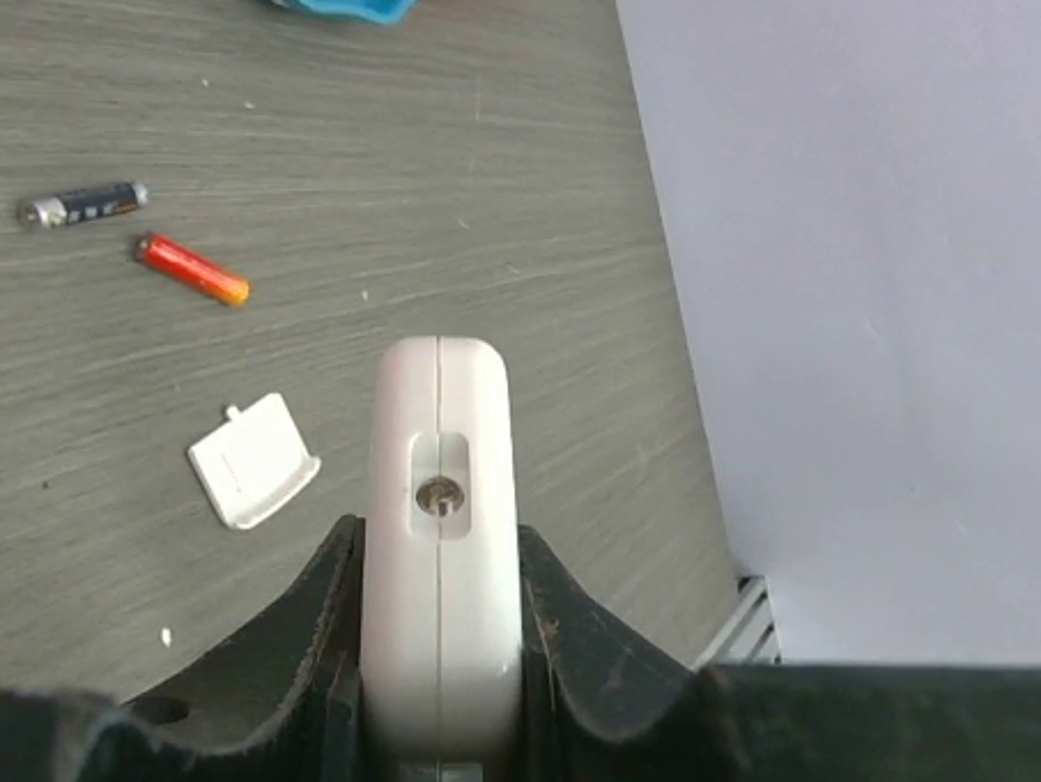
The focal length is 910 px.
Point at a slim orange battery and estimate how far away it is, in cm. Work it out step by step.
Position in the image: (159, 254)
Opposite edges: (138, 242), (247, 296)
Span in pixels = √((247 - 138)² + (296 - 242)²) = 122 px
Real span ≈ 4.3 cm
Depth = focal length · real span / span in pixels = 910 · 4.3 / 122 = 32.1 cm
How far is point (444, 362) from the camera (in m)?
0.109
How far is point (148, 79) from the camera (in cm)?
31.7
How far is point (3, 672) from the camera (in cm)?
25.0
